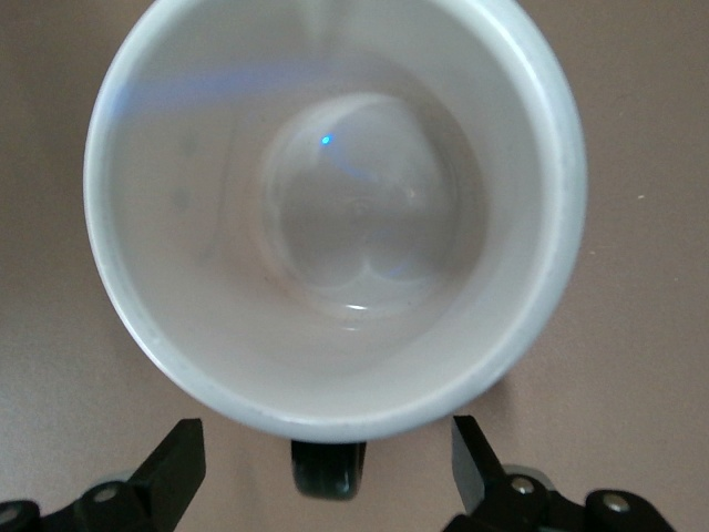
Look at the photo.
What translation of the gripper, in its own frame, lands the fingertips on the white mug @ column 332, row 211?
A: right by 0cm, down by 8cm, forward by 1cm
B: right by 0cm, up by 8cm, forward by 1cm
B
